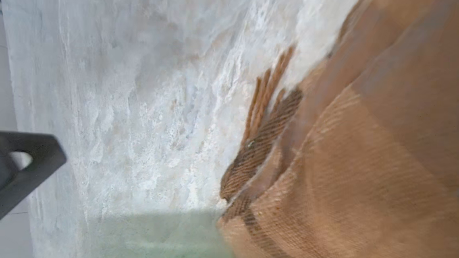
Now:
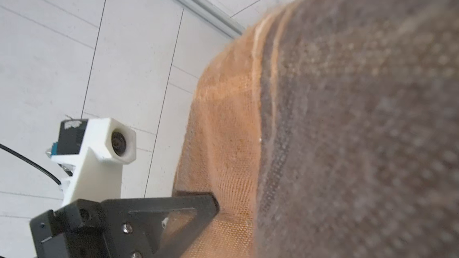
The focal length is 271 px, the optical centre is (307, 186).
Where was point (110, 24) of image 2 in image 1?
out of view
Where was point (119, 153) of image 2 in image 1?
out of view
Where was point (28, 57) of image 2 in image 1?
out of view
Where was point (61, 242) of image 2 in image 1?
out of view
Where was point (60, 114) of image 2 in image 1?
out of view
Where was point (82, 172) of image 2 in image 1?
out of view
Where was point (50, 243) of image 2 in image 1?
out of view
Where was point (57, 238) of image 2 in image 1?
out of view
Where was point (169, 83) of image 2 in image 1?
out of view
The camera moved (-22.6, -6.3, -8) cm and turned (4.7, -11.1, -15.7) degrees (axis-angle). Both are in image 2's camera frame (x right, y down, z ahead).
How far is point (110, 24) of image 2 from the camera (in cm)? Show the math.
Same point in image 1: out of view, so can't triangulate
Depth by eye ≈ 54.2 cm
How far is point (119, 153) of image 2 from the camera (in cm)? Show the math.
Same point in image 1: out of view, so can't triangulate
Depth by eye ≈ 23.9 cm
